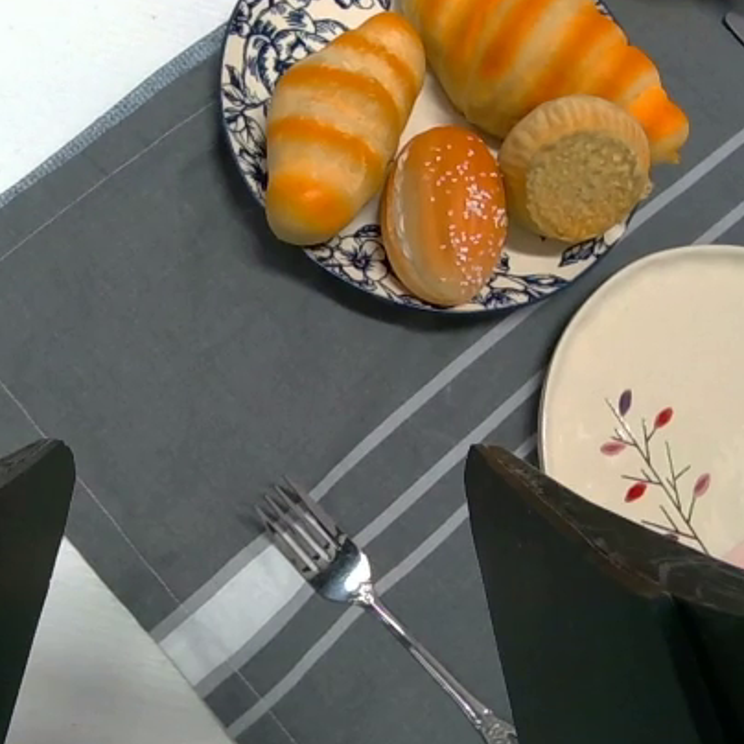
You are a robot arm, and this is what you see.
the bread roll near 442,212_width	5.3 cm
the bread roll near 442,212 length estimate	7.8 cm
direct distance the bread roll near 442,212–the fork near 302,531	14.9 cm
